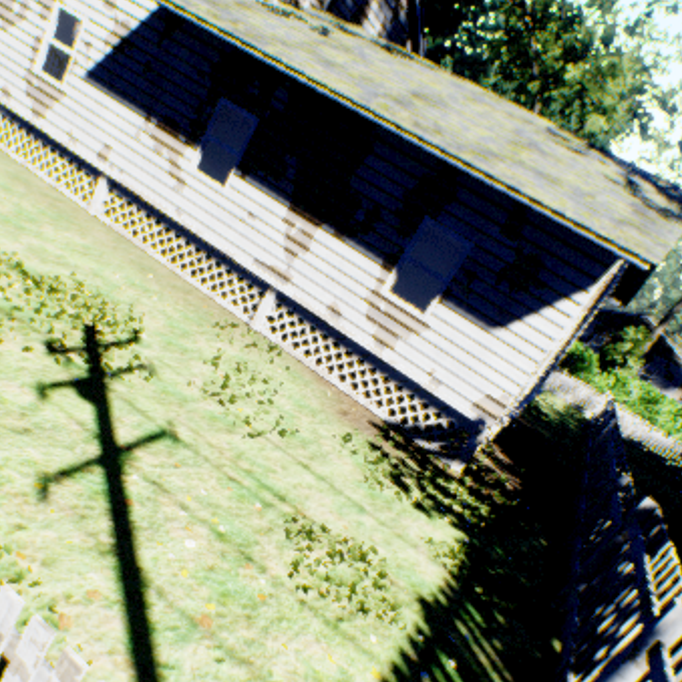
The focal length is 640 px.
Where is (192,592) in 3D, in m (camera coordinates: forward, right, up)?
(5.00, -1.23, -2.09)

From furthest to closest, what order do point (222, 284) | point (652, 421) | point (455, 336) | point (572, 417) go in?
point (652, 421), point (572, 417), point (222, 284), point (455, 336)

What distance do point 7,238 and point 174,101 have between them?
5284mm

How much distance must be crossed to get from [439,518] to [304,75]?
25.3 ft

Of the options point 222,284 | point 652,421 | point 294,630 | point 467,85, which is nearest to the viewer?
point 294,630

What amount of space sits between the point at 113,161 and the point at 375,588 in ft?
38.8

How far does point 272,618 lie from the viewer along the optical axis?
525 centimetres

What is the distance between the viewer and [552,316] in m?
11.5

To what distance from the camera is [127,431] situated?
6874 millimetres

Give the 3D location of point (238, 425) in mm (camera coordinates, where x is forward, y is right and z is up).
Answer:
(8647, -1414, -1187)

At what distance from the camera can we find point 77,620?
4.09 metres

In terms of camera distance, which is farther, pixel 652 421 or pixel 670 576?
pixel 652 421

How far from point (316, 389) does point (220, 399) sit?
345 centimetres

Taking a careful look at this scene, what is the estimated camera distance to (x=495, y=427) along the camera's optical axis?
11849 mm

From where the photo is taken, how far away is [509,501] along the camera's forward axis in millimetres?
12244

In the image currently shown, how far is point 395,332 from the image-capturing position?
12.4 meters

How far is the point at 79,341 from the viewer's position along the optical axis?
8.25m

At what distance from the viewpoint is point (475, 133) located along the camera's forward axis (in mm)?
12656

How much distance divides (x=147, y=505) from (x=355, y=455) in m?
4.70

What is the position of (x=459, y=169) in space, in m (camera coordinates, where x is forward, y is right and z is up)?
(10.96, 1.84, 2.61)

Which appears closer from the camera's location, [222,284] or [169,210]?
[169,210]

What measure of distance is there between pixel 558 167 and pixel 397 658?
989 cm
